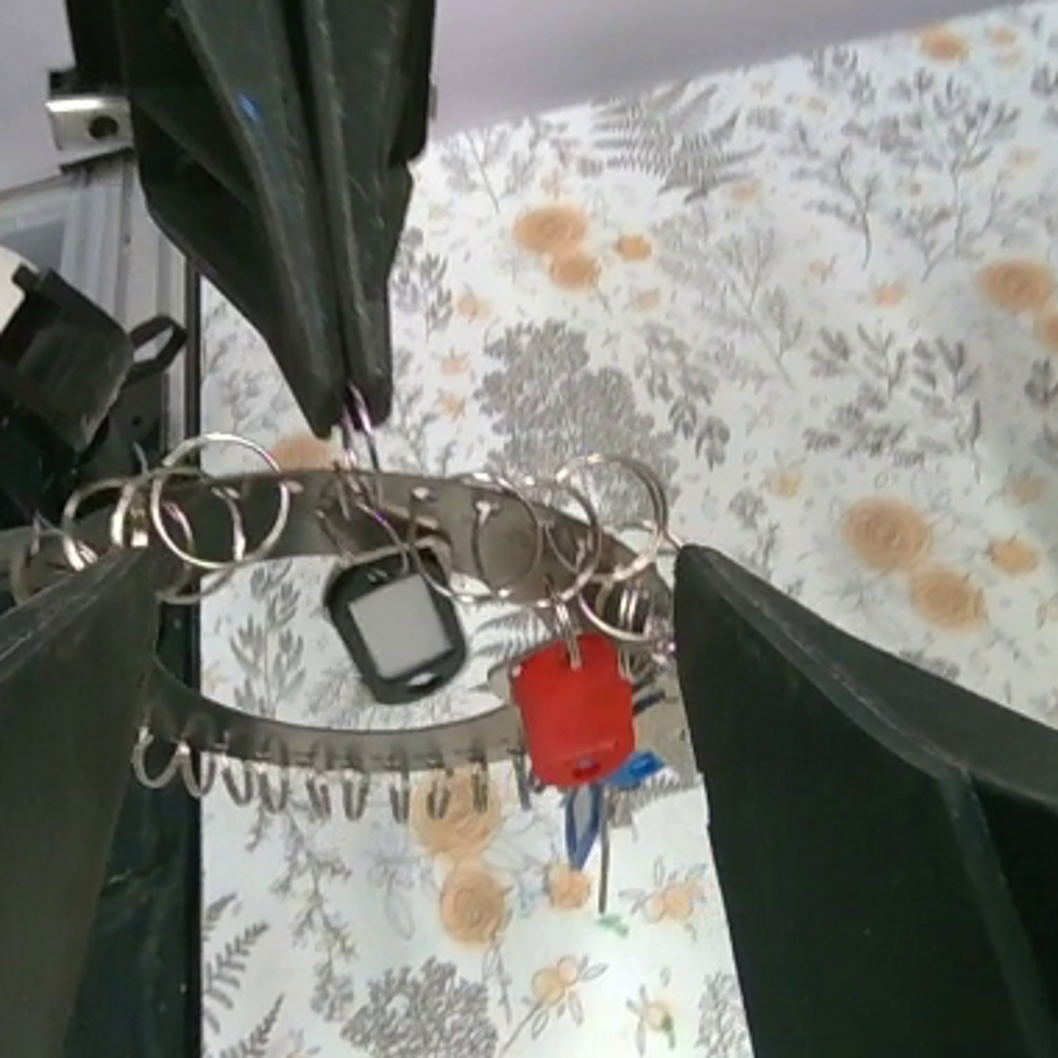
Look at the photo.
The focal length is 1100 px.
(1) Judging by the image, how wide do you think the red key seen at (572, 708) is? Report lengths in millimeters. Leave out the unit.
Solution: 20
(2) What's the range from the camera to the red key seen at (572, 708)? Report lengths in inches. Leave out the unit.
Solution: 8
